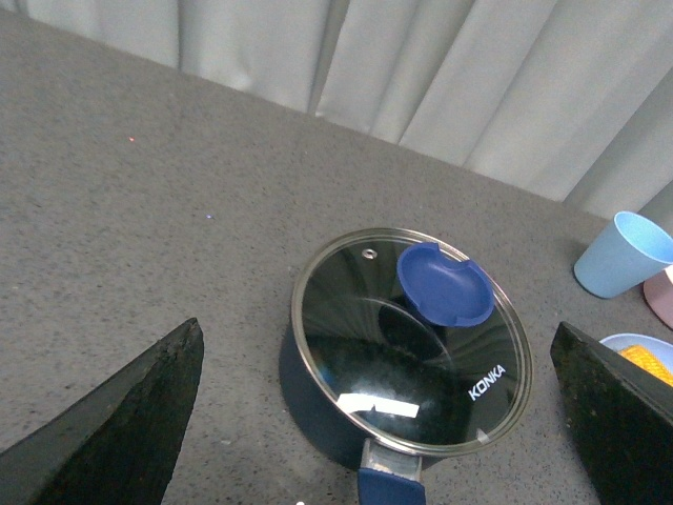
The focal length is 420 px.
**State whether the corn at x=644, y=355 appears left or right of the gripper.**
Right

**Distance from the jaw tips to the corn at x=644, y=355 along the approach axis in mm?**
Approx. 211 mm

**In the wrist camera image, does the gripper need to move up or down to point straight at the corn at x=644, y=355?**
Down

